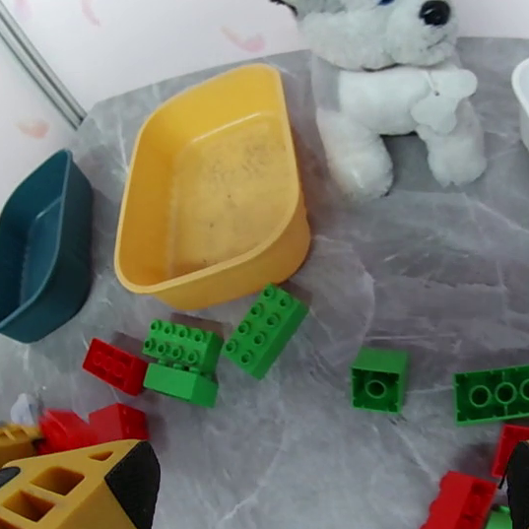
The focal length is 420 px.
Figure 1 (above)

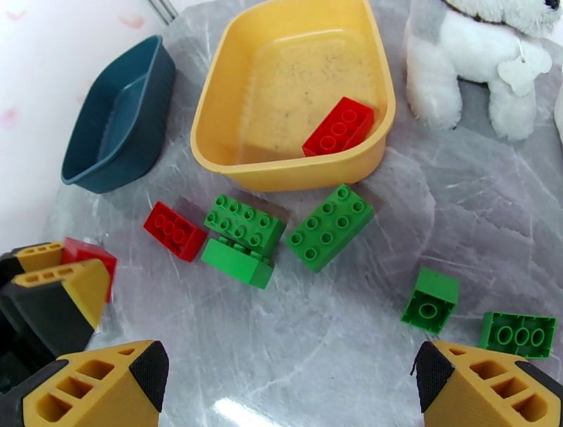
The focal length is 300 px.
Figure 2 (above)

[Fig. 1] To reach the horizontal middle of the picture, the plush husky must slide left.
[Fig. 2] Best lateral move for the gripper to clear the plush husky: left.
